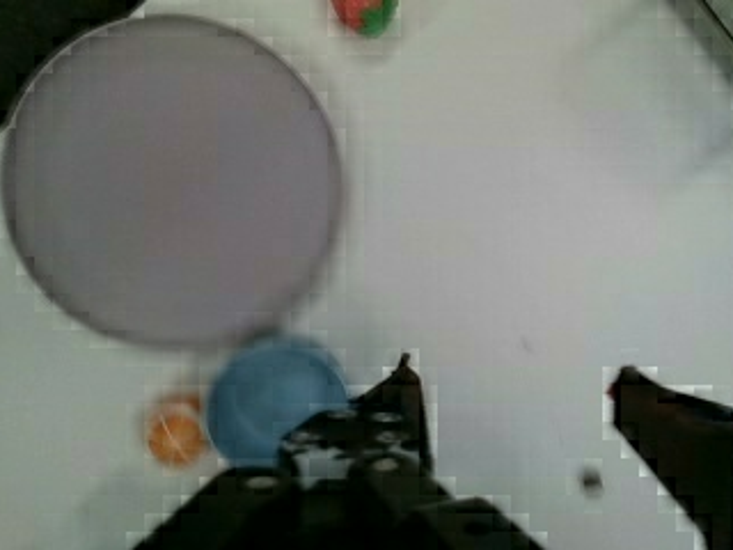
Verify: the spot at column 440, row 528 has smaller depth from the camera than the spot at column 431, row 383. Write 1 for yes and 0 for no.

1

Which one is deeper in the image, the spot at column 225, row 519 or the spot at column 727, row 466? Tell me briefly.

The spot at column 727, row 466.

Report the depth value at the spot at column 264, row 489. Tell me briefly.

About 0.102 m from the camera.

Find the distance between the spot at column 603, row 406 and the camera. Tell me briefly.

That's 0.540 m.

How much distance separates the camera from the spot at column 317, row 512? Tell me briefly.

About 0.107 m.

